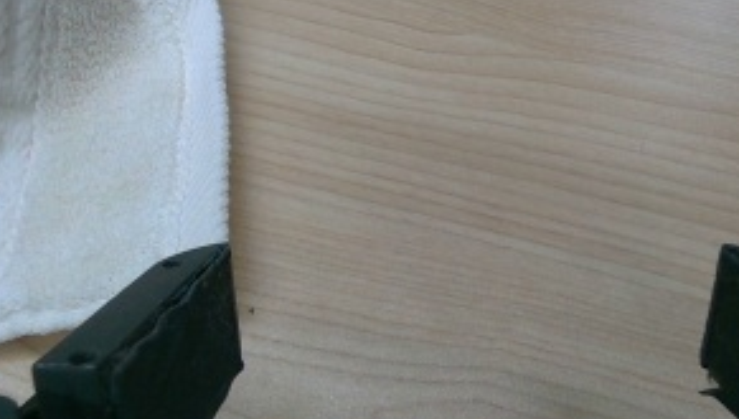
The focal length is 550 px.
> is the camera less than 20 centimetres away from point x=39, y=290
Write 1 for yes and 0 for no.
1
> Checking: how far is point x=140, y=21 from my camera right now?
about 18.9 centimetres
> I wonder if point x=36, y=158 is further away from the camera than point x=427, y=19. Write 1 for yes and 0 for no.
0
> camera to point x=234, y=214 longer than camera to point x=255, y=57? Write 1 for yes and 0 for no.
0
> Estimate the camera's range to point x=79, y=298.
about 13.4 centimetres
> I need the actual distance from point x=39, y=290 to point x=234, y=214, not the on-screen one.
about 4.7 centimetres
